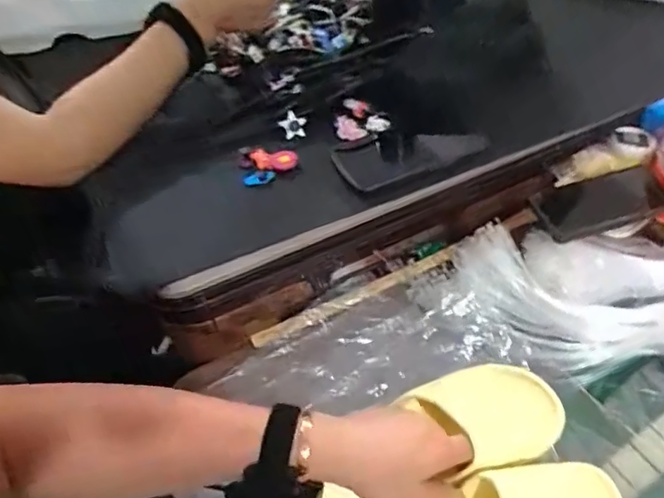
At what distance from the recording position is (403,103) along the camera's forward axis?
0.72 m

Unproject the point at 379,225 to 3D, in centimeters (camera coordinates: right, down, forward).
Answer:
(5.2, -2.3, 58.2)

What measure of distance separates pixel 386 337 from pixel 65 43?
0.54 meters

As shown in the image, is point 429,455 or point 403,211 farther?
point 403,211

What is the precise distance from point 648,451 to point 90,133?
613mm

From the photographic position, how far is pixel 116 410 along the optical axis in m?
0.38

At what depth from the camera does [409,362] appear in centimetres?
54.1

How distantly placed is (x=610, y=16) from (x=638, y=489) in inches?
31.25

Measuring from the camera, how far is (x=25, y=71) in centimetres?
80.2

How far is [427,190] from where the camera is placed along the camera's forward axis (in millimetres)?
586

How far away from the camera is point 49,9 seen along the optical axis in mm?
745

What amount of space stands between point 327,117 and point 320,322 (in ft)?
0.77

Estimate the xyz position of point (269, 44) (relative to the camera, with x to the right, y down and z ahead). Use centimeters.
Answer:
(-6.9, -24.3, 72.5)

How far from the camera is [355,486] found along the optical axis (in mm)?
387

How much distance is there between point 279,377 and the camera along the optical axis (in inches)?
20.98

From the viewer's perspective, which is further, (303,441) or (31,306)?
(31,306)

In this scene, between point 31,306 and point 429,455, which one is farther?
point 31,306

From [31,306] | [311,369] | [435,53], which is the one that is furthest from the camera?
[31,306]

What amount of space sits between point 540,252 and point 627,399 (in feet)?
0.59

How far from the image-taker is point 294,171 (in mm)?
606

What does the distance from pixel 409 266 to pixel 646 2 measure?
2.132 ft

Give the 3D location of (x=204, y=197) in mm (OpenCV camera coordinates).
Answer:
(-120, -47, 580)

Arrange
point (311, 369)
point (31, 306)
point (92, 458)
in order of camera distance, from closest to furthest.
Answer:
1. point (92, 458)
2. point (311, 369)
3. point (31, 306)
